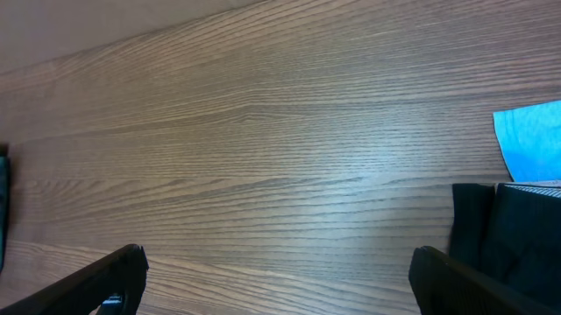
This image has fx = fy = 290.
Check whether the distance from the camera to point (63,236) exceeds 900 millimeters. nope
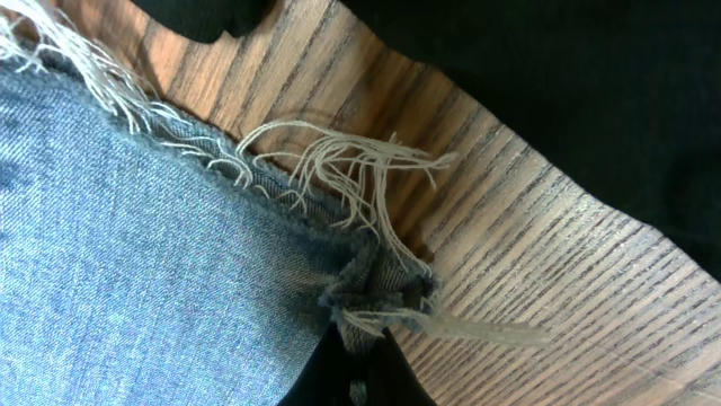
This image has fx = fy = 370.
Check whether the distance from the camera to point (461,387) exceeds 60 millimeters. yep
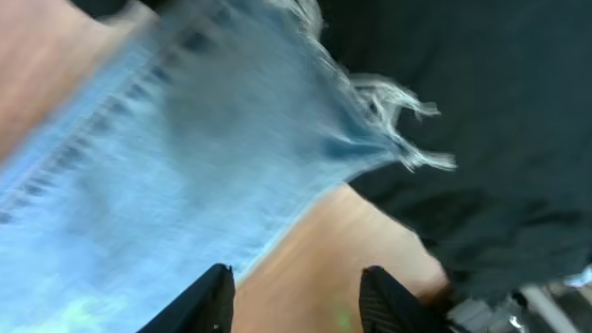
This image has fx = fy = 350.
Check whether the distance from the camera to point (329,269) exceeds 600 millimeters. nope
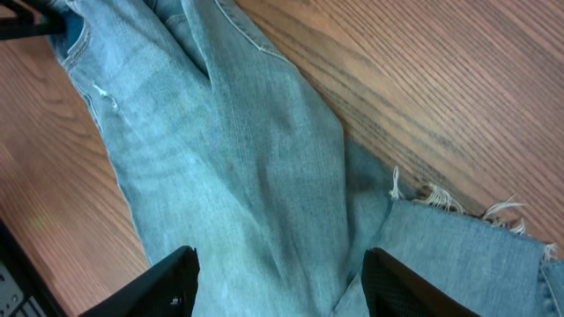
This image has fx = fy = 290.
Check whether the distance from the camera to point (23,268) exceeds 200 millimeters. yep
